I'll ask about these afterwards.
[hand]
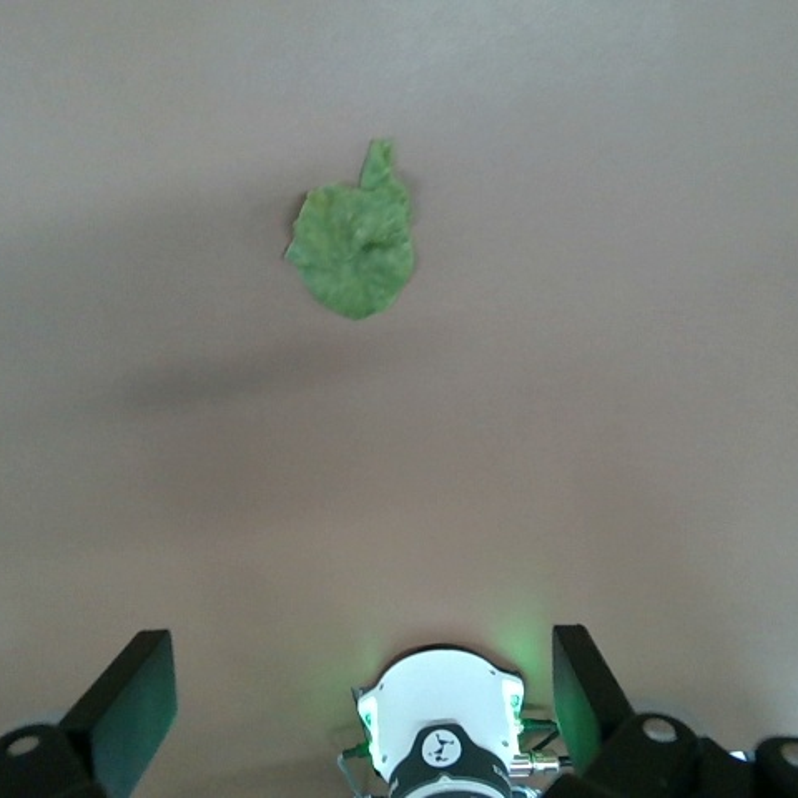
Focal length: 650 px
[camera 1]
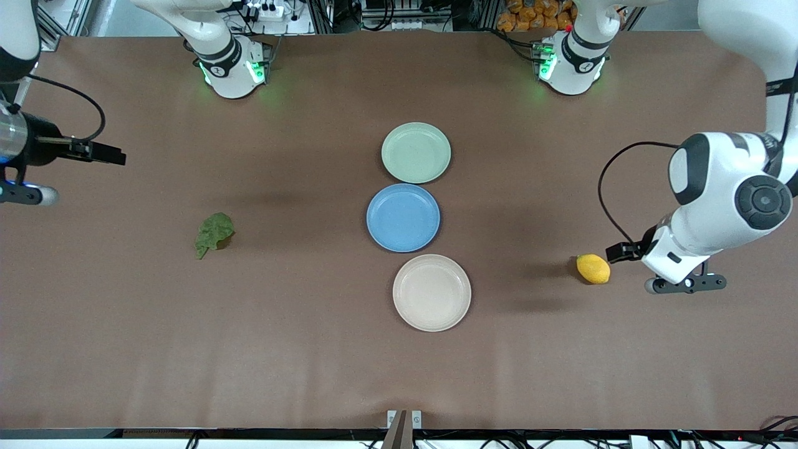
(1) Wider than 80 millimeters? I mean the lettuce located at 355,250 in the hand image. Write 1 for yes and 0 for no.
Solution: 1
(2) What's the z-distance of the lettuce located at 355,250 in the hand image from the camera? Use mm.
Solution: 500 millimeters
